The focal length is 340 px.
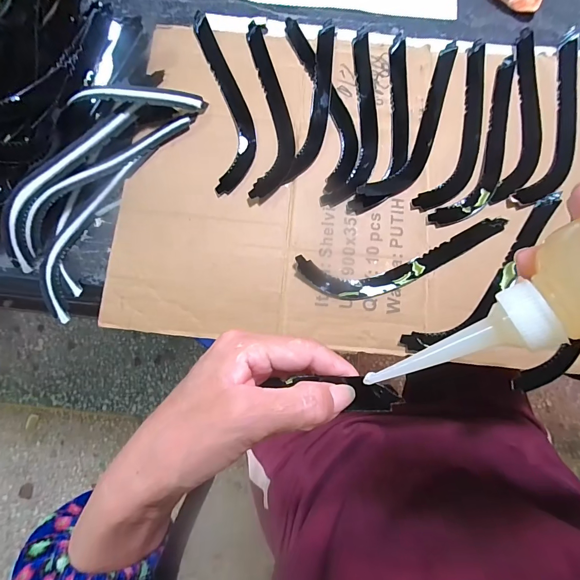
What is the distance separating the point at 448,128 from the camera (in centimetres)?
36.9

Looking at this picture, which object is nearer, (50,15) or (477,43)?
(50,15)

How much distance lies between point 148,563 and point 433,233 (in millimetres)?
337

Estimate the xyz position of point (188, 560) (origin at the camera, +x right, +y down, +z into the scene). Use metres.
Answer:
(-0.290, 0.778, 0.989)

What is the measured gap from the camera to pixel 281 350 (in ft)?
0.59

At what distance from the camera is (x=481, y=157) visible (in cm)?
35.7

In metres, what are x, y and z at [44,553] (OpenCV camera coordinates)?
(-0.129, 0.139, 0.181)

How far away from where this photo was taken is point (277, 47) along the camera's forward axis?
15.16 inches

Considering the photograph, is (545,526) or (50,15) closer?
(545,526)

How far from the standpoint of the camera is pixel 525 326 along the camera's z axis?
13.7 cm

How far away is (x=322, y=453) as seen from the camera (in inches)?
15.95

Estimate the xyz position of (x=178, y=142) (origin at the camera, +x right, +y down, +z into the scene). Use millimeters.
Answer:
(-116, -153, 357)

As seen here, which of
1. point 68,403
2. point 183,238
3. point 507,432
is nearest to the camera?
point 183,238

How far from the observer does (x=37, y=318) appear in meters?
1.09

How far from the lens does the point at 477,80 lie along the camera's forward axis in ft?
1.25

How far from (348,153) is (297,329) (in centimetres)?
18.9

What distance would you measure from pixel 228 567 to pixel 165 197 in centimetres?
110.3

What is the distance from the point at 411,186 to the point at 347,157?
72 mm

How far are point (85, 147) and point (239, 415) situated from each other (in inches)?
12.45

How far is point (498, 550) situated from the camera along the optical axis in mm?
236

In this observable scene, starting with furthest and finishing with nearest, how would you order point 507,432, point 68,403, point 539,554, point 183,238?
point 68,403, point 507,432, point 183,238, point 539,554

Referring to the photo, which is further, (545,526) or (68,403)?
(68,403)

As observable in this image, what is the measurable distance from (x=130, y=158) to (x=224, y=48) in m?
0.17
